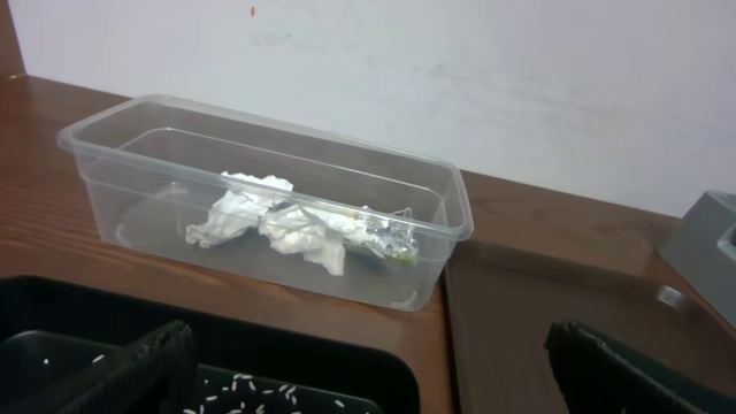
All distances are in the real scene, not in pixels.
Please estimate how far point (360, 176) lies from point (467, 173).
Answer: 29.1 centimeters
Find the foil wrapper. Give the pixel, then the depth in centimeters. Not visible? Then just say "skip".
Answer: (388, 234), 28.4 centimeters
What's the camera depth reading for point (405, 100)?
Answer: 58.1 centimeters
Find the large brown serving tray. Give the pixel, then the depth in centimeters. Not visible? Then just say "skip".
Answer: (552, 309), 37.6 centimeters
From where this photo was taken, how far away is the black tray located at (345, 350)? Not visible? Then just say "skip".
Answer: 24.0 centimeters
